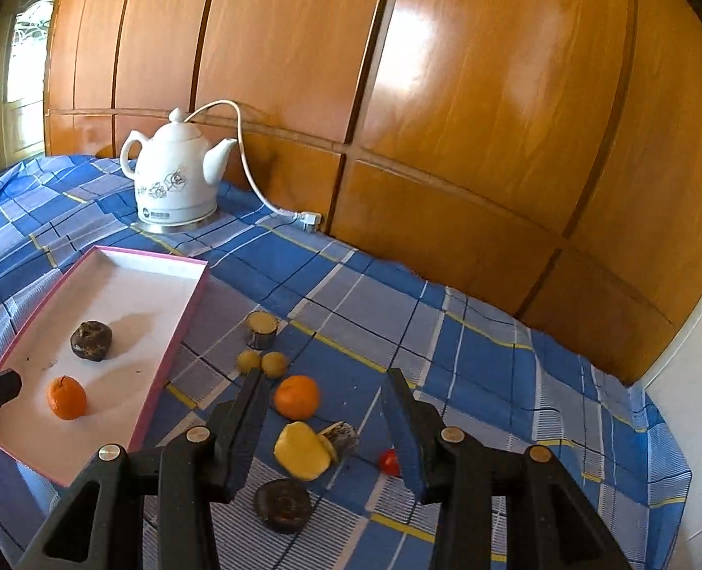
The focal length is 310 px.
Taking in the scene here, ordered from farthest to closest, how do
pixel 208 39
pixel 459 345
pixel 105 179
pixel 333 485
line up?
pixel 105 179, pixel 208 39, pixel 459 345, pixel 333 485

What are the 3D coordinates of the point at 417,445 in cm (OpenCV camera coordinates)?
(1.9, 4.3, 7.4)

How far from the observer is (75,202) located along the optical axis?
1.447ft

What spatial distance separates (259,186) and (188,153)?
0.623ft

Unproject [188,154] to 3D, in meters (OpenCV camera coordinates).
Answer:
(-0.240, -0.200, 0.389)

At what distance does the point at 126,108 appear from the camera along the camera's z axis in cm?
57.6

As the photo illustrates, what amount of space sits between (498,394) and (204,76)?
0.763m

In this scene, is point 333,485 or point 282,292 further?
point 282,292

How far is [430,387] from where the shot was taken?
330 mm

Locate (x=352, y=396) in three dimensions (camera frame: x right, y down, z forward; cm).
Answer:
(0.2, 11.3, 29.8)

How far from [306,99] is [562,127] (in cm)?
41.1

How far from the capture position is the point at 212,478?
60 mm

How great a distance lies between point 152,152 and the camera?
0.370m

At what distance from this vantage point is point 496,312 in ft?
1.587

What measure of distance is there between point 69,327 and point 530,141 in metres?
0.647

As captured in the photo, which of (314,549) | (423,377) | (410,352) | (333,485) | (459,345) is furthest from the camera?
(459,345)

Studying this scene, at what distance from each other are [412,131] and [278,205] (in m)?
0.292

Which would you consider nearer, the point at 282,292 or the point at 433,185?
the point at 282,292

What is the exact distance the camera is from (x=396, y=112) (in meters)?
0.415

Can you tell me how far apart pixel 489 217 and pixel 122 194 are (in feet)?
2.222

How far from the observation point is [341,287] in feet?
1.419

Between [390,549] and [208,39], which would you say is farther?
[208,39]

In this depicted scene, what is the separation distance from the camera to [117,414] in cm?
19.4
